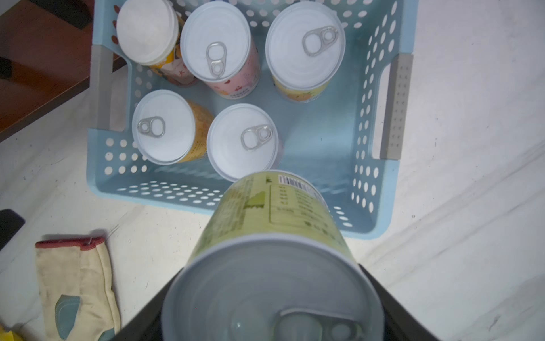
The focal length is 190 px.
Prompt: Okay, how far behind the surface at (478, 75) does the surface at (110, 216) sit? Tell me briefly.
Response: 7.8 centimeters.

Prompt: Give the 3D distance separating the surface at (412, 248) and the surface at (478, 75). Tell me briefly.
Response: Straight line: 20.2 centimeters.

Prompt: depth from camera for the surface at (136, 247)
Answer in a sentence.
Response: I'd estimate 29.1 centimeters.

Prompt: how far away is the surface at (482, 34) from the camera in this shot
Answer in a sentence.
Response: I'd estimate 21.7 centimeters.

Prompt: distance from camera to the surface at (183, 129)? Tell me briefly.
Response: About 20.7 centimeters from the camera.

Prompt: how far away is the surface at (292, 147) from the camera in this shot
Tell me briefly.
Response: Depth: 24.9 centimeters.

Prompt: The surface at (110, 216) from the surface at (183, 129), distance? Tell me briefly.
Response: Best guess: 20.9 centimeters.

